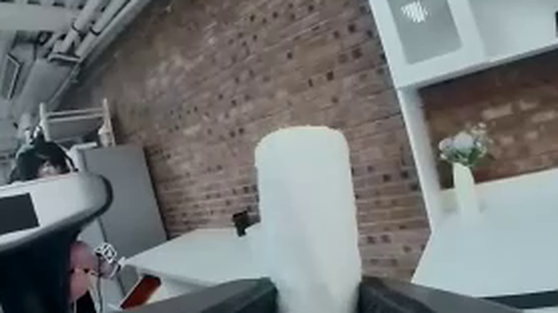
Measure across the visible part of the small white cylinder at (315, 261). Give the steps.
Actual size: about 3.3 cm
Edge pixels: (267, 266), (359, 258)
Size in the image = sqrt((359 - 267)^2 + (266 - 258)^2) = 92 px
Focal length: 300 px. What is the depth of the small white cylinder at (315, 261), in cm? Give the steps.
Depth = focal length * actual size / size in the image = 300 * 3.3 / 92 = 10.8 cm
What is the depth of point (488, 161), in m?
1.11
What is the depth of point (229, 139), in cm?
177.3
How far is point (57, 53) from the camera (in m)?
2.20
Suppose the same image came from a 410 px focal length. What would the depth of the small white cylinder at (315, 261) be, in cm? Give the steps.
Depth = focal length * actual size / size in the image = 410 * 3.3 / 92 = 14.7 cm
